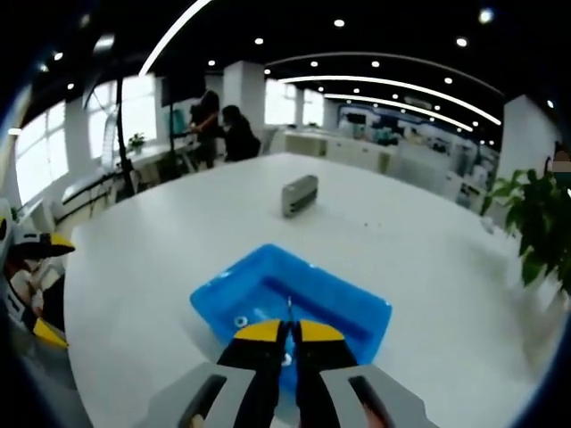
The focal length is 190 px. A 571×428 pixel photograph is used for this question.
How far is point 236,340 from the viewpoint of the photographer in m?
0.074

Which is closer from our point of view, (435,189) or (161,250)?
(161,250)

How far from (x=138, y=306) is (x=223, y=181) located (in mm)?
504

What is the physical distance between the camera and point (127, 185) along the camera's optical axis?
600mm

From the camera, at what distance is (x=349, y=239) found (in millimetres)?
352

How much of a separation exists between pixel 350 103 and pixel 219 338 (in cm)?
627.9

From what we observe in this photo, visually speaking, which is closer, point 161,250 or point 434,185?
point 161,250

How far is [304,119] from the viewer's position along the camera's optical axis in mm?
5017

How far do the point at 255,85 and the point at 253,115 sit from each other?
693mm

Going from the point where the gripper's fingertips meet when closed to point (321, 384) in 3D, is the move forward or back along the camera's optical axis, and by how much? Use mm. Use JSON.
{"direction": "back", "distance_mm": 80}

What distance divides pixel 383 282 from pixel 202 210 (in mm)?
410

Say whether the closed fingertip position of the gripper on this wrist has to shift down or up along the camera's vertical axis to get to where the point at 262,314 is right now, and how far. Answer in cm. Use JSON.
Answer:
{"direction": "down", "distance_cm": 4.1}

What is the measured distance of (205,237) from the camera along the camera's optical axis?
0.338 meters

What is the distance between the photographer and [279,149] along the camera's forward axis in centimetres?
300.3

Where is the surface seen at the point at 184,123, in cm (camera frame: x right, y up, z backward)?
(-91.5, 92.5, -132.0)

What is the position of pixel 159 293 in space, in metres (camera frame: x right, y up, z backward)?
(-0.183, -0.094, -0.215)

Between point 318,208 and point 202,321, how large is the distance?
0.358 metres

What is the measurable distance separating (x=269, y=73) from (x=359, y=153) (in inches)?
143.09

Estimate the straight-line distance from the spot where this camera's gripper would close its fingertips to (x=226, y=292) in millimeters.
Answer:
106

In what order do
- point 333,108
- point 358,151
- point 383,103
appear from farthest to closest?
point 333,108, point 383,103, point 358,151

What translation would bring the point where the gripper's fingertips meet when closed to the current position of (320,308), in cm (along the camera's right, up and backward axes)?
(3.6, -3.5, -8.7)

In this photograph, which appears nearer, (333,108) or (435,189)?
(435,189)

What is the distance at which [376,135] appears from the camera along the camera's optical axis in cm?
404.9

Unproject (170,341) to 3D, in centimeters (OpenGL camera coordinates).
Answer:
(-13.5, -13.1, -16.0)

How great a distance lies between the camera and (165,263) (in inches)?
10.55

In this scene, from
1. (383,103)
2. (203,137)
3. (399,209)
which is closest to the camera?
(399,209)

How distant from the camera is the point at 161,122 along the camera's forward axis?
3022 millimetres
